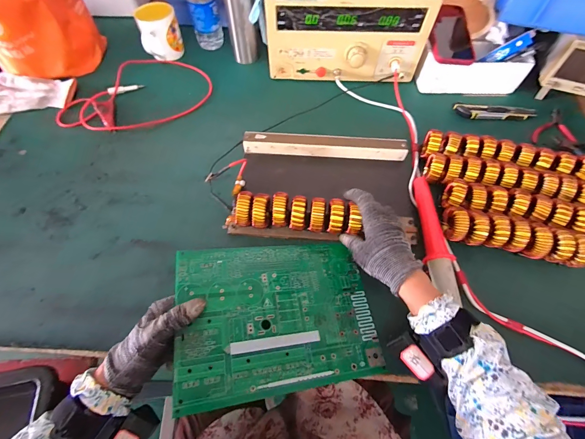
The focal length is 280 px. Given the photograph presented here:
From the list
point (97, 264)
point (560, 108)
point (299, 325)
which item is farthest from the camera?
point (560, 108)

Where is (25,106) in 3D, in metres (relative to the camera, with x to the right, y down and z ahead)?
(-0.548, -0.231, 0.580)

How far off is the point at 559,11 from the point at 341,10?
0.374 meters

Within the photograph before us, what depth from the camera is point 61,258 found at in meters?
0.427

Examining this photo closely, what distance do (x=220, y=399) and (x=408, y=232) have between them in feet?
1.136

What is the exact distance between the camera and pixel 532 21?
0.513 m

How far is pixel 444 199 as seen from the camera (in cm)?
46.4

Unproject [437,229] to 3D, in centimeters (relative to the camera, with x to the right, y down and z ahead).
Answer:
(22.2, 1.6, 43.1)

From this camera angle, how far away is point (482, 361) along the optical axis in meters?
0.297

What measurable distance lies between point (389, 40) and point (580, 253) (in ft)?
1.582

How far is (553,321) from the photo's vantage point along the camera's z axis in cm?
46.1

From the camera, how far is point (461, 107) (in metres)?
0.588

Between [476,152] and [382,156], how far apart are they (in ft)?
0.513

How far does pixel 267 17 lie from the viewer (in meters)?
0.530

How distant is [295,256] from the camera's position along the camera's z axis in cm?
41.1

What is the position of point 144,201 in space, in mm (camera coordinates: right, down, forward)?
(-254, -31, 485)

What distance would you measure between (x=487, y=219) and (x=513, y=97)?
0.387 metres

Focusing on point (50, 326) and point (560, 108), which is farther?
point (560, 108)

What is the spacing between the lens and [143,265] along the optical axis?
430mm

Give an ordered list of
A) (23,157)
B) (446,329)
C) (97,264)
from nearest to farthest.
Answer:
(446,329) → (97,264) → (23,157)

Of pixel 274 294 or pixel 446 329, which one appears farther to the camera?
pixel 274 294

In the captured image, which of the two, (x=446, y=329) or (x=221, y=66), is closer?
(x=446, y=329)

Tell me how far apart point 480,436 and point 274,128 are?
0.537 m
